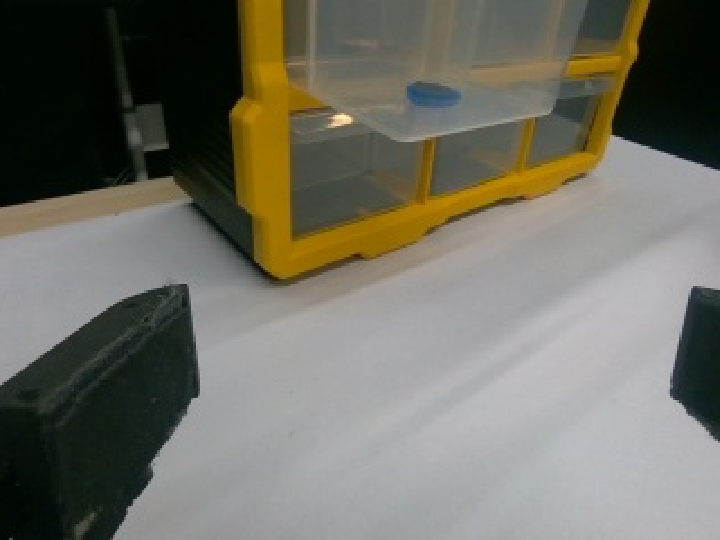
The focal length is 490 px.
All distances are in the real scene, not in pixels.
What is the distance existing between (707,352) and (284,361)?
0.210m

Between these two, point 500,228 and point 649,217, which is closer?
point 500,228

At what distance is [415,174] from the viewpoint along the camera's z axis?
356 mm

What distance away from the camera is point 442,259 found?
14.00 inches

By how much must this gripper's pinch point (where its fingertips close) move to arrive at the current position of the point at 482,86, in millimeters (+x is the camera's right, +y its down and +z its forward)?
(38, -89, 102)

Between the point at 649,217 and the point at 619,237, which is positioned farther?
the point at 649,217

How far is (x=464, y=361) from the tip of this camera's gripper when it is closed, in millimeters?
166

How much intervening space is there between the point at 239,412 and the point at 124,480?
16.9 cm

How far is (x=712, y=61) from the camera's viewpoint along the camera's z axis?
0.865m

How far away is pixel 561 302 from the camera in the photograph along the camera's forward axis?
12.56 inches

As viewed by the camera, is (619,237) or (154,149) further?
(154,149)

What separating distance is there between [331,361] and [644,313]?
21.1 centimetres

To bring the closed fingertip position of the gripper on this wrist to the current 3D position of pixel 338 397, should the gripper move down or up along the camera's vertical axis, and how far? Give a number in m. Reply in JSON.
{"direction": "down", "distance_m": 0.055}

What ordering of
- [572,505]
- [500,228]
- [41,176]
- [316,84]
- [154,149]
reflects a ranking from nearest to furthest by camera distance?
1. [572,505]
2. [316,84]
3. [500,228]
4. [41,176]
5. [154,149]

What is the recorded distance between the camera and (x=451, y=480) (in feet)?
0.679

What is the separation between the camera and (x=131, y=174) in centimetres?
151.8

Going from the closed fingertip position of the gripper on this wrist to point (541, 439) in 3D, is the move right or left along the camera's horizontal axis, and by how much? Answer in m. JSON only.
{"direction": "right", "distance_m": 0.069}

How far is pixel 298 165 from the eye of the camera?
0.955 feet

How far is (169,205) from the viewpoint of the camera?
1.297 feet

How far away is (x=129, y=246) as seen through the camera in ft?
1.137

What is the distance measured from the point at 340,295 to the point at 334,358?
0.057 m

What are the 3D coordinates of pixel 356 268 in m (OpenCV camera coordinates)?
(-0.002, -0.001, 0.338)

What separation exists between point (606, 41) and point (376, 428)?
40.9cm

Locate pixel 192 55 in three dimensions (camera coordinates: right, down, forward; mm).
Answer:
(-98, -126, 292)

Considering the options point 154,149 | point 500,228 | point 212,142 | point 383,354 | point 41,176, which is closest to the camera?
point 383,354

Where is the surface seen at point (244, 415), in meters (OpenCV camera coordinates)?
(-0.054, 0.068, 0.232)

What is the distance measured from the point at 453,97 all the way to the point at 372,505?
172 millimetres
